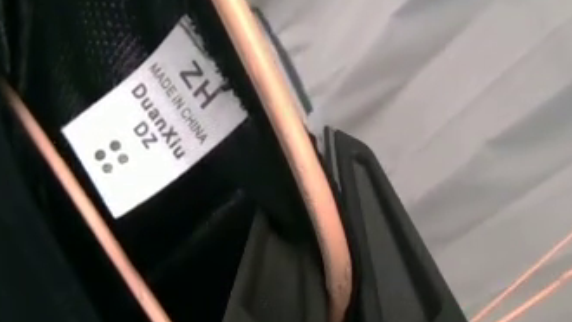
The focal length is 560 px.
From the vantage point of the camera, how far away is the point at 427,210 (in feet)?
4.802

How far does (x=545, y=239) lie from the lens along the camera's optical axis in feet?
4.109

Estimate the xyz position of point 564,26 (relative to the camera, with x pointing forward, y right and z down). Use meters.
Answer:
(1.161, 0.567, -0.274)

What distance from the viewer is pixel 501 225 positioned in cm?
135.0

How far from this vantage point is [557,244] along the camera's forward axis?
4.027 feet

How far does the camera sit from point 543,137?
48.53 inches

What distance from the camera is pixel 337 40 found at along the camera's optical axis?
1685 millimetres

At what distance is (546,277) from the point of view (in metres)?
1.255

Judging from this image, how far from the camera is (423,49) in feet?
4.742

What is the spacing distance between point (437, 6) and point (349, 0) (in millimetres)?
318

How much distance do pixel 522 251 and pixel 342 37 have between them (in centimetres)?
77.8

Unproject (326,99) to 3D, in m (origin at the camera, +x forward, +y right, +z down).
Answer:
(1.678, 0.119, -0.182)

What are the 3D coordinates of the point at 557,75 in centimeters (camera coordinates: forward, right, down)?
(118.5, 56.4, -17.9)

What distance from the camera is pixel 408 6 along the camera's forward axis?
1.439 meters

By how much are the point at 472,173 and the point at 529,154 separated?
0.501ft

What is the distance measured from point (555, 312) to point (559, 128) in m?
0.399
